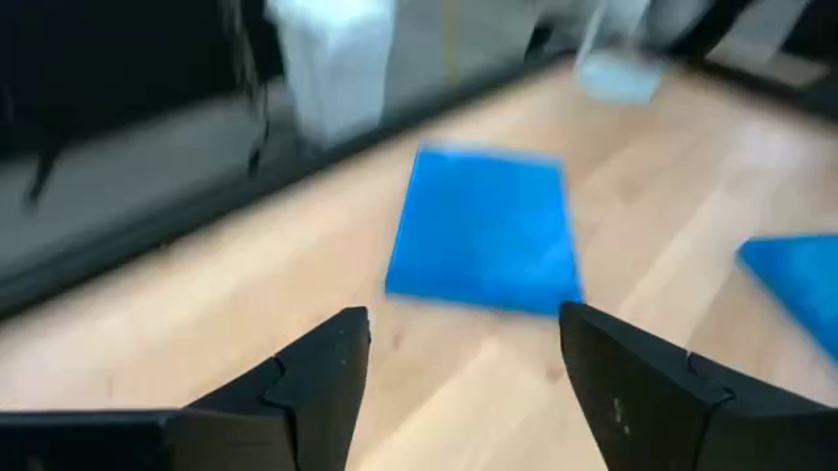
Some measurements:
(1) Planning a pinch grasp on the blue case near column 485, row 240: how wide is it? Give it in meters.
Solution: About 0.135 m.
